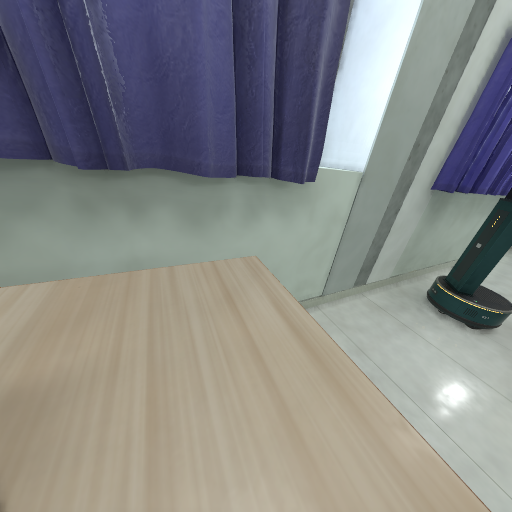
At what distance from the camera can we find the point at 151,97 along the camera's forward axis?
622 mm

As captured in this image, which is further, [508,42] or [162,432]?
[508,42]

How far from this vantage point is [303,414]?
0.24m

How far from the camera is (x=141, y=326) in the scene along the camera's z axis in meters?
0.33

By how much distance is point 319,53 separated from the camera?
2.308 feet

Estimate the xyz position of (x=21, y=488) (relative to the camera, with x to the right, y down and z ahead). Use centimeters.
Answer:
(-20.6, 20.4, 16.7)

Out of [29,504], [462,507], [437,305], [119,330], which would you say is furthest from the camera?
[437,305]

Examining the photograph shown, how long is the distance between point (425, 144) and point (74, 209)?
2107 mm

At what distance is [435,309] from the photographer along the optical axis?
6.149ft

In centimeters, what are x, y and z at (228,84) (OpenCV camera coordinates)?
(-9.8, -61.3, 68.0)

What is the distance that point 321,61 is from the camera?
72.5cm

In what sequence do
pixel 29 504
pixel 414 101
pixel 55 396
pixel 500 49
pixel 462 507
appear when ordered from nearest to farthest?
pixel 29 504
pixel 462 507
pixel 55 396
pixel 414 101
pixel 500 49

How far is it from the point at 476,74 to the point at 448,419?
2.13m

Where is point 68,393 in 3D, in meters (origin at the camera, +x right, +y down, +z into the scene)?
(-0.228, 0.167, 0.232)

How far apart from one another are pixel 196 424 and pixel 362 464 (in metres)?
0.19

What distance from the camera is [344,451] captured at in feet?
0.70

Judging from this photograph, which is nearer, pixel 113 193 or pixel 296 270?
pixel 113 193

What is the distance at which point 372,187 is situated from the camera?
4.366ft

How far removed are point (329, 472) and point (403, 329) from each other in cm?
184.6

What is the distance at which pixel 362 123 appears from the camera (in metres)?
1.21

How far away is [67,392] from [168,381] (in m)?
0.12

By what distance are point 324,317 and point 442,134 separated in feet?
5.32

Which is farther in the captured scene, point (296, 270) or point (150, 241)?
point (296, 270)
